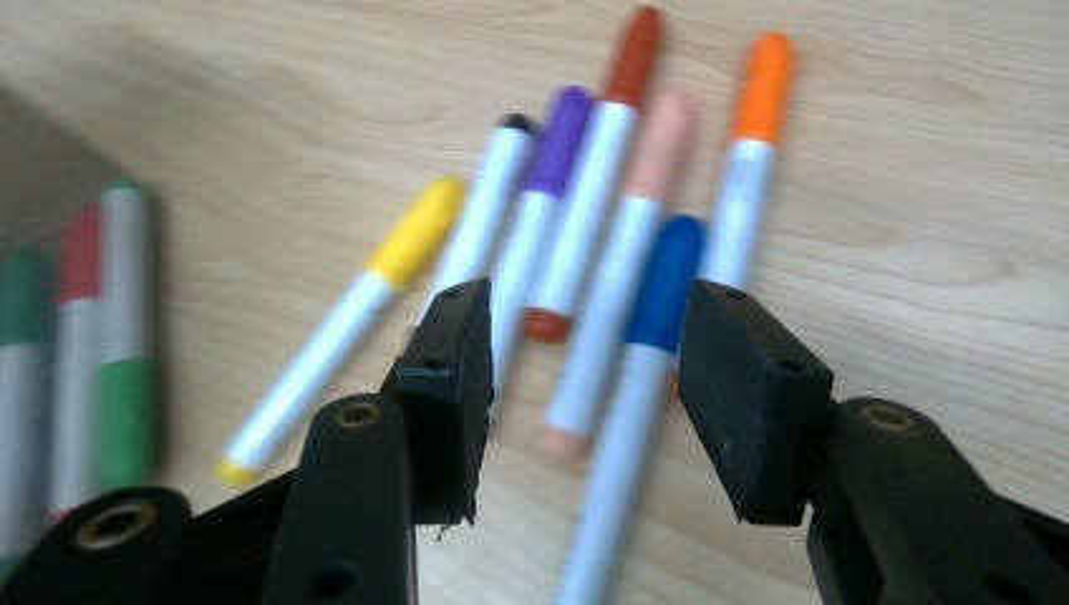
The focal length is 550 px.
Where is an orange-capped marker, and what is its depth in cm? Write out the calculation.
Pixel: (762, 102)
Endpoints: (728, 154), (772, 164)
Span in pixels = √((772 - 728)² + (164 - 154)²) = 45 px
Actual span ≈ 1.5 cm
Distance = focal length · actual span / span in pixels = 550 · 1.5 / 45 = 18.3 cm
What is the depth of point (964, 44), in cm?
19.2
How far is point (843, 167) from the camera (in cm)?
18.8
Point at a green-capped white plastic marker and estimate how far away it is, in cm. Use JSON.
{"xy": [127, 379], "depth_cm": 20.6}
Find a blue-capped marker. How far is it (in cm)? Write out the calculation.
Pixel: (651, 341)
Endpoints: (612, 407), (655, 418)
Span in pixels = √((655 - 612)² + (418 - 407)²) = 44 px
Actual span ≈ 1.4 cm
Distance = focal length · actual span / span in pixels = 550 · 1.4 / 44 = 17.5 cm
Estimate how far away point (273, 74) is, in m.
0.262
